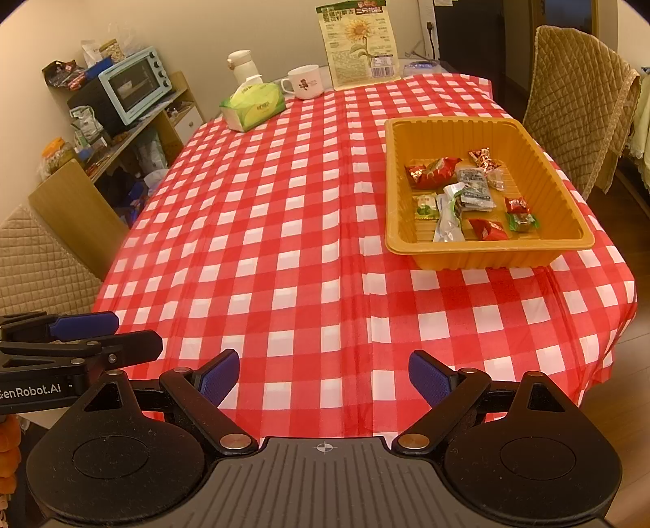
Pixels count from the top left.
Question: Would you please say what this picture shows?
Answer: The picture shows a robot gripper in front of a table with a checked cloth, on which a tray of small wrapped packets and a few other items are resting.

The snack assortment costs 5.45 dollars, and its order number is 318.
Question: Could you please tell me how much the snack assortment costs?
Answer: The snack assortment costs 5.45 dollars.

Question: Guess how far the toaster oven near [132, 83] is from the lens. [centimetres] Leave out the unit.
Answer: 98.9

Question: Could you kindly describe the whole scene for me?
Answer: A table covered with a red and white checked cloth fills most of an indoor room, with a yellow tray of small packets on it and a mug, a tissue pack and a printed bag towards the far end. Chairs with quilted covers stand on either side, and a cluttered wooden unit with a microwave-like appliance is against the wall on the left. Dark gripper parts are visible along the bottom of the view.

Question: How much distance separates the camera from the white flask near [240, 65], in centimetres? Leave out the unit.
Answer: 65.7

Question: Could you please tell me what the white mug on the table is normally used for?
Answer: It is normally used for drinking beverages such as tea or coffee.

